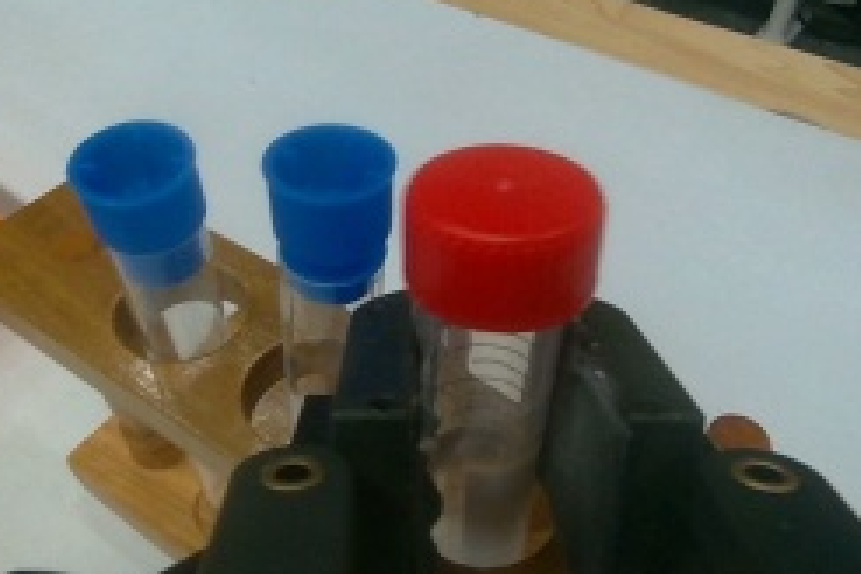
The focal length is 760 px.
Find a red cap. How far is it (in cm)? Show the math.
Location: (505, 204)
Edges: (407, 238), (600, 238)
Size in the image = 600 - 407 = 193 px
True size ≈ 1.6 cm
Depth = focal length × true size / size in the image = 760 × 1.6 / 193 = 6.3 cm
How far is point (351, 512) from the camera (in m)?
0.07
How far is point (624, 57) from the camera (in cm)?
38.4
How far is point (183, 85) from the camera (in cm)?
33.1
